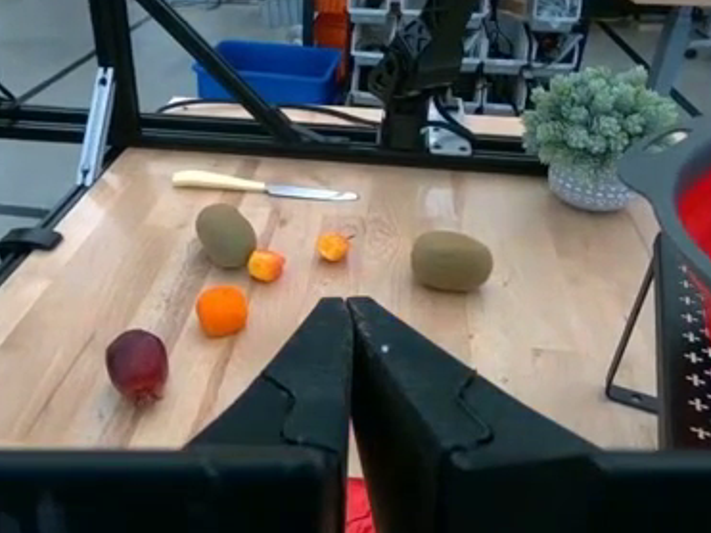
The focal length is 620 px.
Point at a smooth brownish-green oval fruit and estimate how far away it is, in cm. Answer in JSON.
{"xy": [223, 225], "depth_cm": 57.9}
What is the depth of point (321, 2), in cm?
274.3
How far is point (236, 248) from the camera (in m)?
0.57
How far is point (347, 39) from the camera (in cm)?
273.2
